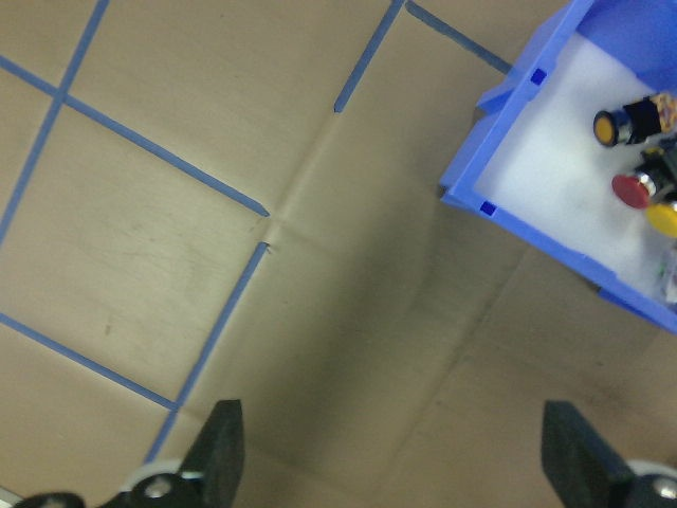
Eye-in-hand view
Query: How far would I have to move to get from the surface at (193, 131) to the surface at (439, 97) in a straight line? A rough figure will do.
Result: 24 cm
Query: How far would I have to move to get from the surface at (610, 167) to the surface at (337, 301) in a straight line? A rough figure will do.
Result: 30 cm
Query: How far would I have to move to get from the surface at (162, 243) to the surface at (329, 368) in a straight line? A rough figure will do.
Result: 22 cm
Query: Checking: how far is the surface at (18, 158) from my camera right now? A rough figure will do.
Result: 49 cm
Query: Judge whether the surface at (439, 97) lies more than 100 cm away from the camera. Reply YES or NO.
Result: NO
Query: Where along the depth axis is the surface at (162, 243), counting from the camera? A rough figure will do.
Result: 50 cm
